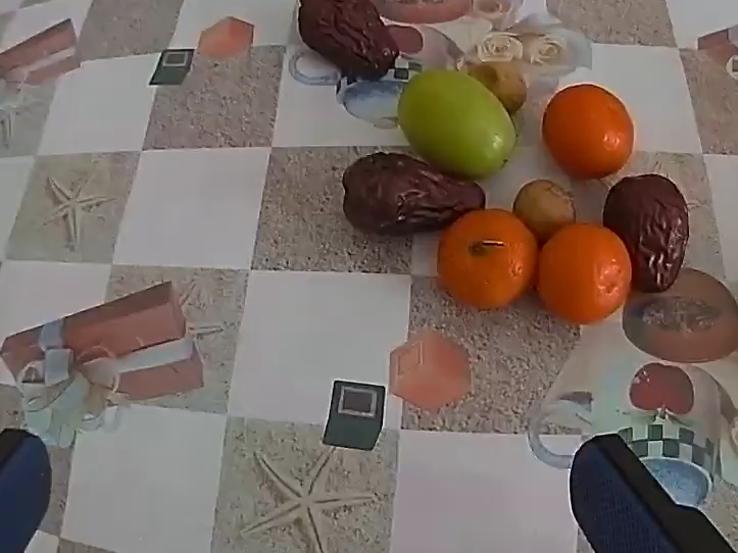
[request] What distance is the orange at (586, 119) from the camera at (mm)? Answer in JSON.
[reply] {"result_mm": 222}
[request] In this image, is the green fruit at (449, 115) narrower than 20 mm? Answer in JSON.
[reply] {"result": false}
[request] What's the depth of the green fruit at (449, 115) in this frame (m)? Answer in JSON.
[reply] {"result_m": 0.233}
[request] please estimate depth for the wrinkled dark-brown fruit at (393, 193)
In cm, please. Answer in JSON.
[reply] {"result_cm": 22.8}
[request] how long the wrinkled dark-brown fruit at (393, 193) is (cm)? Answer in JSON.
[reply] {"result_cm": 5.5}
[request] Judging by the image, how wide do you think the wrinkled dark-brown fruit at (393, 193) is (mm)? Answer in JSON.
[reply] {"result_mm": 29}
